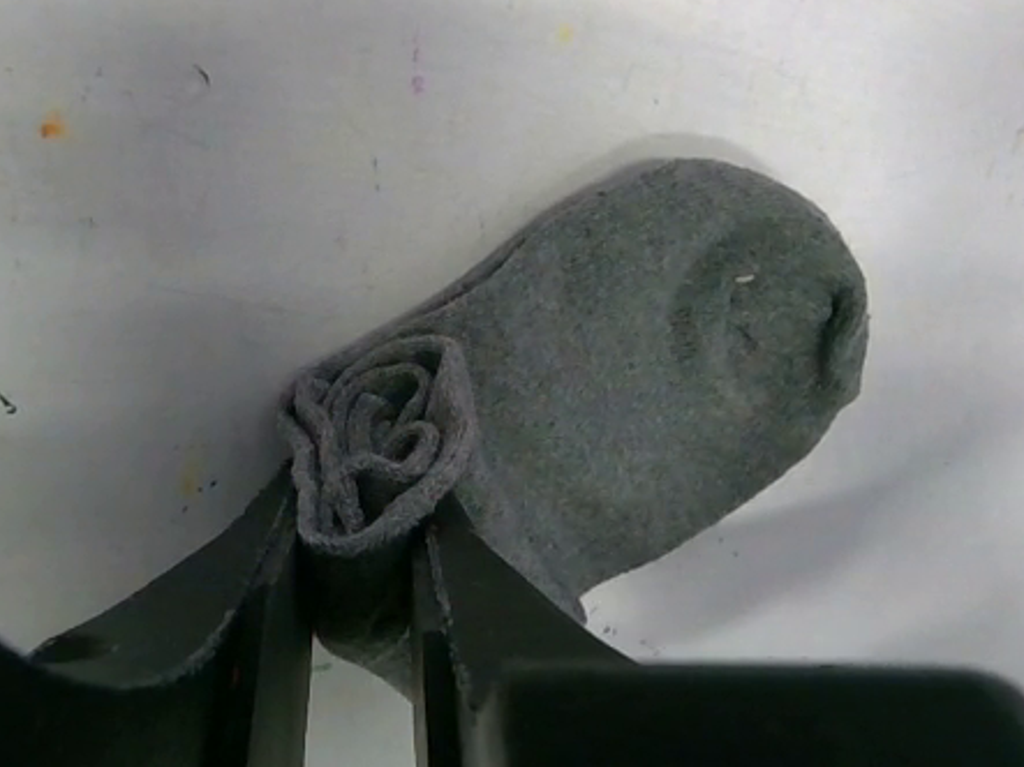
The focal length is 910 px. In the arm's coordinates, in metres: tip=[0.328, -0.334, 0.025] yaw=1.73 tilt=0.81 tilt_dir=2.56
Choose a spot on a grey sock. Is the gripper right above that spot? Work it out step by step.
Grey sock: at (650, 352)
Going straight down, the gripper lands at: (324, 454)
Error right in the picture ≈ 0.070 m
Error up in the picture ≈ 0.010 m
Picture right, in the arm's axes = (cos(yaw), sin(yaw)) = (cos(1.73), sin(1.73)) = (-0.159, 0.987)
Picture up, in the arm's axes = (-sin(yaw), cos(yaw)) = (-0.987, -0.159)
Move = error right · picture right + error up · picture up = 0.070 · (-0.159, 0.987) + 0.010 · (-0.987, -0.159) = (-0.021, 0.068) m
Goal = tip + move = (0.328, -0.334) + (-0.021, 0.068) = (0.307, -0.266) m
Distance to move = √((-0.021)² + 0.068²) = 0.071 m
Lined up (within 0.02 m)? 0.071 ≥ 0.02, so no
